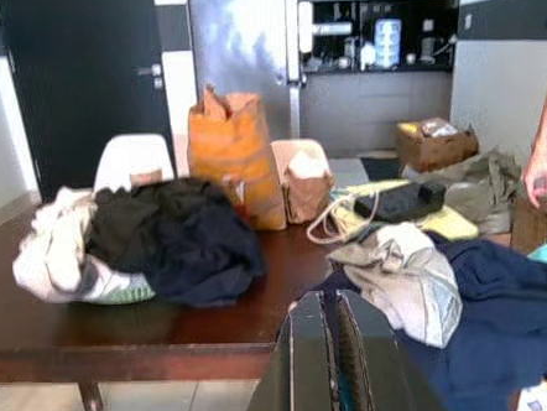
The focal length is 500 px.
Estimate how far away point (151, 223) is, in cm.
73.1
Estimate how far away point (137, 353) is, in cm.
70.5
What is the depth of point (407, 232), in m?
0.708
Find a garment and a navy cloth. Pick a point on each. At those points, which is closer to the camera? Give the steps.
Garment: at (175, 232), depth: about 77.2 cm
Navy cloth: at (510, 339), depth: about 63.5 cm
Comparison: 63.5 < 77.2
Closer to the camera: navy cloth
